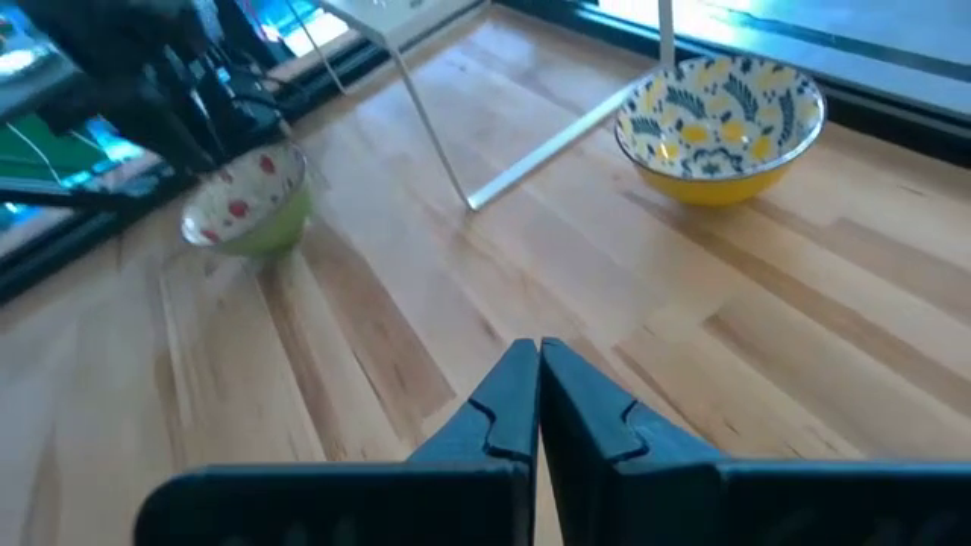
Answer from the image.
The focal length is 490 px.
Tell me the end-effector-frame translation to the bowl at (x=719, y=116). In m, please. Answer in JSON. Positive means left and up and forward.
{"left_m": -0.149, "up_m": 0.039, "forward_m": 0.270}

